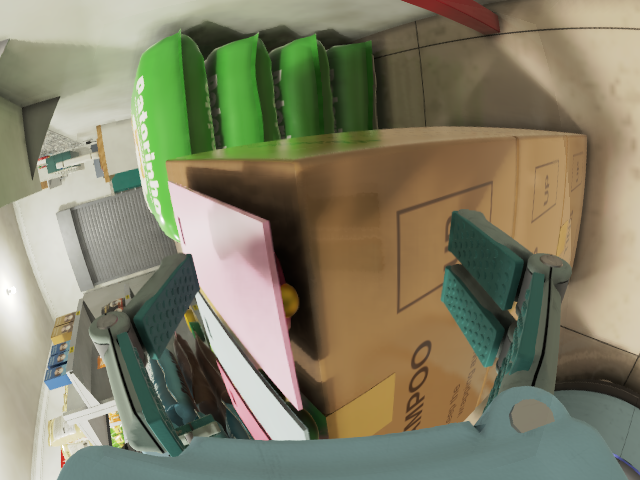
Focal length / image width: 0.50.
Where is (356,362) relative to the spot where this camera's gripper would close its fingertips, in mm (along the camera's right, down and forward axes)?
(17, 48, 20)

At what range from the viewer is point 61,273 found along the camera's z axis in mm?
4770

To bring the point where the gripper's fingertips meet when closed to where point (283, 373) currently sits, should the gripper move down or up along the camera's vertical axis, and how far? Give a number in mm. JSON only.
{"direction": "down", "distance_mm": 40}

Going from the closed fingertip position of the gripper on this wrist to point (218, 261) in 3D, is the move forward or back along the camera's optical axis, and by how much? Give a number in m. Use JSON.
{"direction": "forward", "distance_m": 0.024}

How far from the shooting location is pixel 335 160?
116 mm

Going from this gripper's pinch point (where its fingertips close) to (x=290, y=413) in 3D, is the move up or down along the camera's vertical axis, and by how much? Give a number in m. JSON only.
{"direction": "down", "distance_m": 0.068}

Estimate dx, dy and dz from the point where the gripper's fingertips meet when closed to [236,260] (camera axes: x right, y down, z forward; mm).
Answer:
(-34, -4, -5)

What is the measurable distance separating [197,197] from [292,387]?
10.5 cm

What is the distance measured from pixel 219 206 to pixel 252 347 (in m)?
0.07

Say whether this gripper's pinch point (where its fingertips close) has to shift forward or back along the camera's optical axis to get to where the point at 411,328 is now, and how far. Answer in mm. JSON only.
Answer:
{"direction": "forward", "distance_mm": 41}

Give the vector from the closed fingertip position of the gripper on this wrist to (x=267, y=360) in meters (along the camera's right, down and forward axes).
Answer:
(-0.024, 0.040, 0.001)

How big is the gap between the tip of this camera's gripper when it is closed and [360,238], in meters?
0.02

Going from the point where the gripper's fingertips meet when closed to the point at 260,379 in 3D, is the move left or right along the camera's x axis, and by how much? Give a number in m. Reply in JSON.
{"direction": "left", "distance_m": 0.032}

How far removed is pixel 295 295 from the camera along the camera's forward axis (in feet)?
0.40

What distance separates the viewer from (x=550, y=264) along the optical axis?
7.5 cm

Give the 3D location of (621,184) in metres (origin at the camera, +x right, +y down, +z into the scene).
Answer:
(0.530, -0.098, 0.378)

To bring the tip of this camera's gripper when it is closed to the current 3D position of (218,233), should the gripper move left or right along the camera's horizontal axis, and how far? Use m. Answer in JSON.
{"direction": "left", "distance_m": 0.046}

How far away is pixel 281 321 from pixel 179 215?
168mm

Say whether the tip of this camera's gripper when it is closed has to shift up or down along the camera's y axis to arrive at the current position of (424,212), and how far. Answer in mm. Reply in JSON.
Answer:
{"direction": "up", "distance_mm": 26}

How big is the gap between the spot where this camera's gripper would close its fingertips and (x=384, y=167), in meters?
0.05
